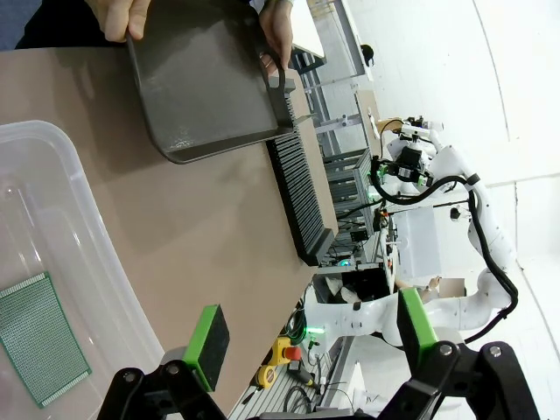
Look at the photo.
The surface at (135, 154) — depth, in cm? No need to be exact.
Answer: 38 cm from the camera.
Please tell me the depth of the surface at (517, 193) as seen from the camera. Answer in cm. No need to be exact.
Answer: It's about 357 cm away.
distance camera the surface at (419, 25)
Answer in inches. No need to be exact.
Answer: Estimated at 129 in.
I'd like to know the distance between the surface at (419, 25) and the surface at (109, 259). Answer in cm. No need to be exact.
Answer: 434 cm
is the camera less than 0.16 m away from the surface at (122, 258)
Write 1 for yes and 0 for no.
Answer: 0
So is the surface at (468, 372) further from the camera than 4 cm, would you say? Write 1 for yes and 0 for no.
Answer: 1
